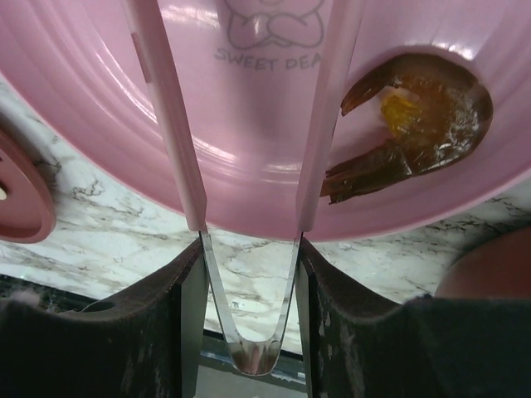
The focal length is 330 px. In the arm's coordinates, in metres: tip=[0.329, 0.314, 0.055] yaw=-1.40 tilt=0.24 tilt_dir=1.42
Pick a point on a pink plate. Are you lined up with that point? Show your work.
Pink plate: pixel (246, 54)
Going straight down, the gripper lands at: (262, 220)
Offset right in the image ≈ -0.009 m
Offset up in the image ≈ 0.072 m
Image right, in the arm's axes = (cos(yaw), sin(yaw)) = (cos(-1.40), sin(-1.40)) = (0.170, -0.985)
Image up, in the arm's axes = (-sin(yaw), cos(yaw)) = (0.985, 0.170)
Move = offset right * image right + offset up * image up = -0.009 * (0.170, -0.985) + 0.072 * (0.985, 0.170) = (0.069, 0.021) m
Goal = tip + move = (0.329, 0.314) + (0.069, 0.021) = (0.398, 0.335) m
Distance to move = sqrt(0.069^2 + 0.021^2) = 0.072 m
Lined up (within 0.02 m)? 0.072 >= 0.02, so no
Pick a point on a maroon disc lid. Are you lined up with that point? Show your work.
Maroon disc lid: pixel (26, 203)
Going straight down, the gripper lands at: (262, 220)
Offset right in the image ≈ -0.172 m
Offset up in the image ≈ -0.035 m (as if seen from straight overhead; perspective puts the point's pixel above the landing spot)
Image right, in the arm's axes = (cos(yaw), sin(yaw)) = (cos(-1.40), sin(-1.40)) = (0.170, -0.985)
Image up, in the arm's axes = (-sin(yaw), cos(yaw)) = (0.985, 0.170)
Move = offset right * image right + offset up * image up = -0.172 * (0.170, -0.985) + (-0.035) * (0.985, 0.170) = (-0.064, 0.163) m
Goal = tip + move = (0.329, 0.314) + (-0.064, 0.163) = (0.265, 0.477) m
Distance to move = sqrt((-0.064)^2 + 0.163^2) = 0.175 m
Lined up (within 0.02 m)? 0.175 >= 0.02, so no
